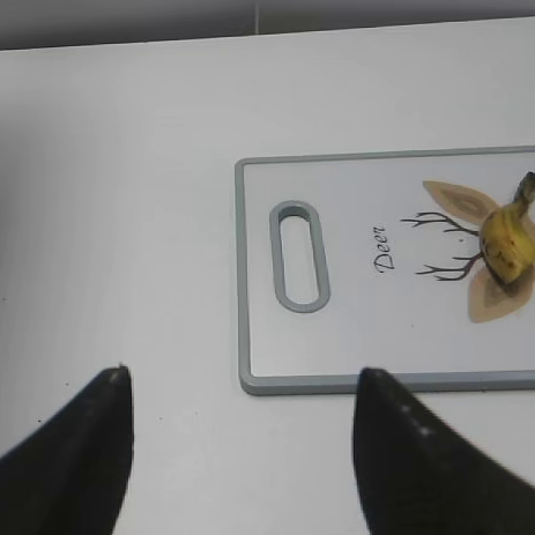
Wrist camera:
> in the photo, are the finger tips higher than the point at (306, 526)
yes
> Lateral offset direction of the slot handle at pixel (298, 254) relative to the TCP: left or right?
right
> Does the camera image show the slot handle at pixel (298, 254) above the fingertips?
yes
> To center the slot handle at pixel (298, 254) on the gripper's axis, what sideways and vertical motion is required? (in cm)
4.7 cm right / 7.9 cm down
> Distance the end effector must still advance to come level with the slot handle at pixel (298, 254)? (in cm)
31.6 cm
